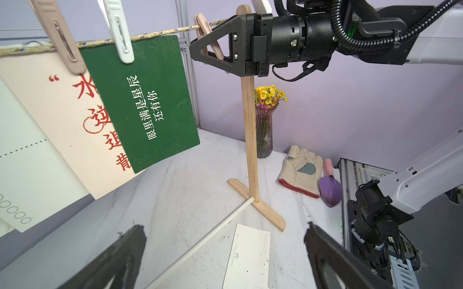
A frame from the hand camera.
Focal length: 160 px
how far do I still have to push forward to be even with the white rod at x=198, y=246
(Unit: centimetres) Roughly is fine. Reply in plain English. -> Looking down the gripper's axis, the fingertips are behind the white rod at x=198, y=246 by 19 cm.
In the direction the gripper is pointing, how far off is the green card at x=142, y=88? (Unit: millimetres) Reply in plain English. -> Only counting the approach direction, the green card at x=142, y=88 is forward of the fingertip plane by 146 mm.
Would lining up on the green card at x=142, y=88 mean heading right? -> no
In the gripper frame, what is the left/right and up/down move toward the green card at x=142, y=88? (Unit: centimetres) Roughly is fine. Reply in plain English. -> In the end effector's frame, pointing the fingers straight at the green card at x=142, y=88 calls for a shift of 11 cm left and 5 cm up.
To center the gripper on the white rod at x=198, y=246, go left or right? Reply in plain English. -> To line up with the white rod at x=198, y=246, the gripper must shift left.
